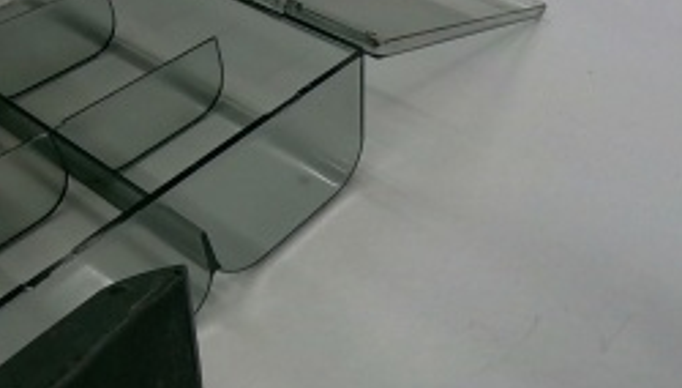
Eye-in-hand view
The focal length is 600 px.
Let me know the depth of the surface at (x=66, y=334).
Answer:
69 millimeters.
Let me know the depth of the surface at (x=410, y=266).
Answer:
164 millimeters.
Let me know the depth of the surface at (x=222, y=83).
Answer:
211 millimeters.
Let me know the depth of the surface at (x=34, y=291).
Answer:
110 millimeters.
